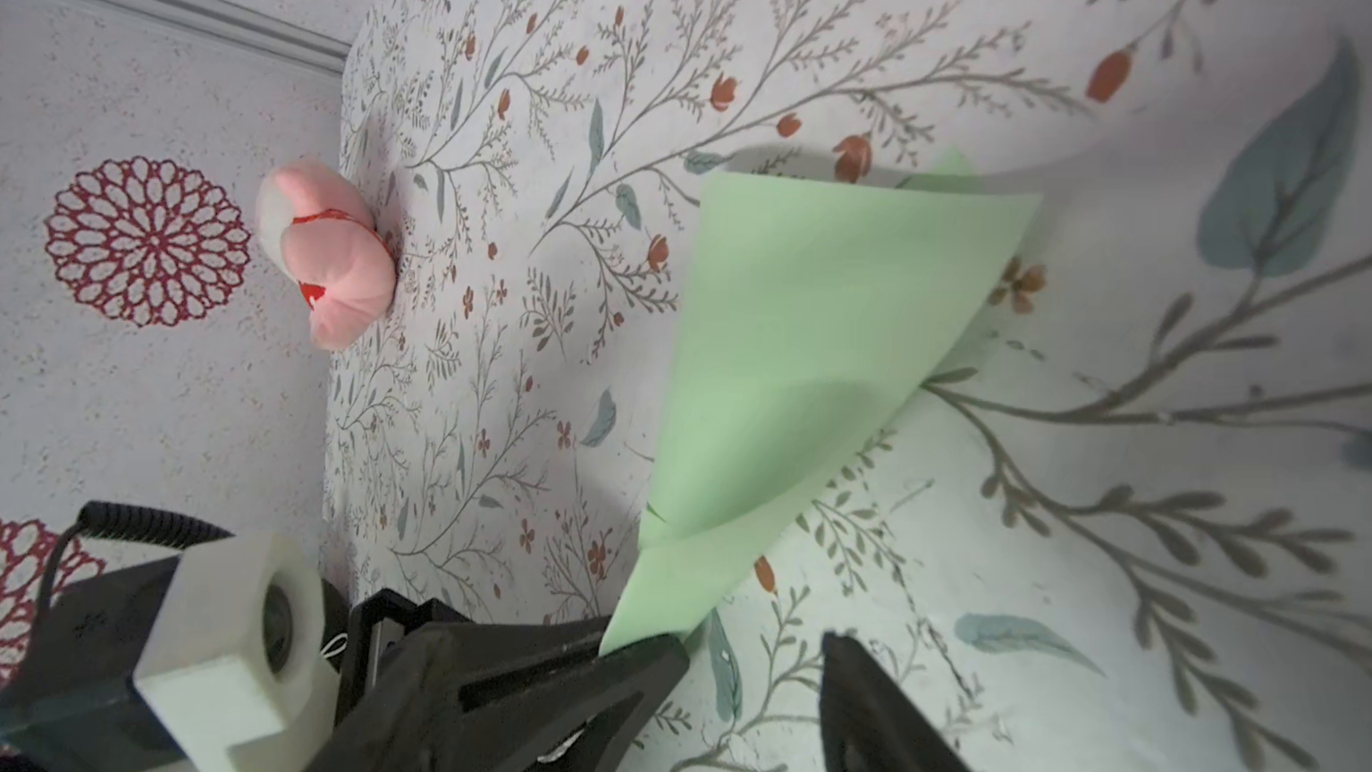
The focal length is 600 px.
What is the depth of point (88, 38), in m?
0.62
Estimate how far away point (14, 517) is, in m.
0.55
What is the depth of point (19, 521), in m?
0.55
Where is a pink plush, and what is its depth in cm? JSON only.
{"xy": [324, 243], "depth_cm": 41.4}
